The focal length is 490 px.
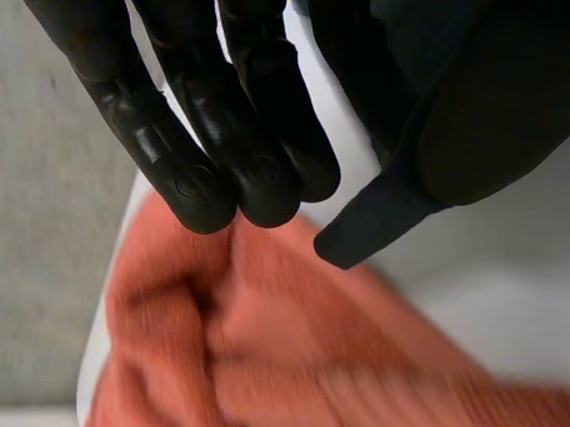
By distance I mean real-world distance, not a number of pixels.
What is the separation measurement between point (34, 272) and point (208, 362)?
36.3cm

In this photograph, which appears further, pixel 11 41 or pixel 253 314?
pixel 11 41

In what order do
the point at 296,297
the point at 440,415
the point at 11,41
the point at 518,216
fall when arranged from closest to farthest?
1. the point at 440,415
2. the point at 518,216
3. the point at 296,297
4. the point at 11,41

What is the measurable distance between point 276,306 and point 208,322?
4.8cm

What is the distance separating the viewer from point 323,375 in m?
0.167

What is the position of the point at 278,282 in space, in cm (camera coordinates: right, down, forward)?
(-0.3, 3.4, 23.8)

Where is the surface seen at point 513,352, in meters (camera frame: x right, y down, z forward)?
(0.075, 0.046, 0.153)

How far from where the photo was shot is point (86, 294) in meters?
0.567

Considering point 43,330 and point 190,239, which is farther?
point 43,330

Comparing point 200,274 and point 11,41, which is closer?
point 200,274

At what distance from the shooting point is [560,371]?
0.143 meters

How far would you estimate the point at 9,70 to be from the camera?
46.6 centimetres

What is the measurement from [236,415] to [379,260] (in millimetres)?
102

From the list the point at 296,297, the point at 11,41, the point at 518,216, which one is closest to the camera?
the point at 518,216

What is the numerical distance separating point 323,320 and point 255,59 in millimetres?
121

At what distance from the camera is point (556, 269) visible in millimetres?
150

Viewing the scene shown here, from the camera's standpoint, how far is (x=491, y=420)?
0.104 m

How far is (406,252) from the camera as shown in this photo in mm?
192

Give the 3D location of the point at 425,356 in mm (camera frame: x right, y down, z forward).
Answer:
(51, 52, 174)

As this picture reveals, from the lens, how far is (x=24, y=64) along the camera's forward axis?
469mm

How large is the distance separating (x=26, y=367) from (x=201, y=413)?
41.8 cm

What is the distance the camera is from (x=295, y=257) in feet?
0.769
